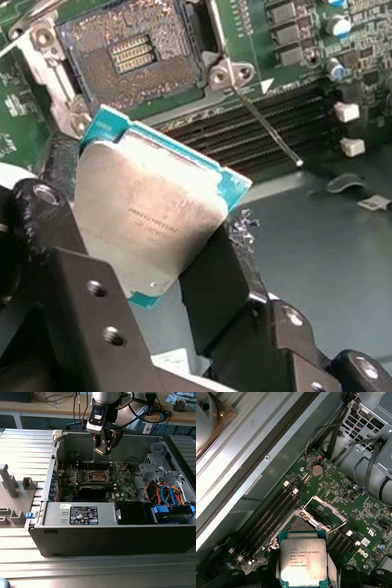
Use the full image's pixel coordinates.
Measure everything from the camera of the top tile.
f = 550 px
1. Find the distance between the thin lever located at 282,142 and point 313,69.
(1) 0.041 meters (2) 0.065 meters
(1) 0.041 meters
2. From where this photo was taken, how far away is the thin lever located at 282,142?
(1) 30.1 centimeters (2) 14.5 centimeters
(1) 30.1 centimeters
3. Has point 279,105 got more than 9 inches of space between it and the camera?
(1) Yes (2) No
(1) Yes
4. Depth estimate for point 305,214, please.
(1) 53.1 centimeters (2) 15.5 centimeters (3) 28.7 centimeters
(3) 28.7 centimeters
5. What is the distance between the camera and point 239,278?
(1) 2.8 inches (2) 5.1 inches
(2) 5.1 inches
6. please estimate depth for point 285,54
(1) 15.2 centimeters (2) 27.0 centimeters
(2) 27.0 centimeters
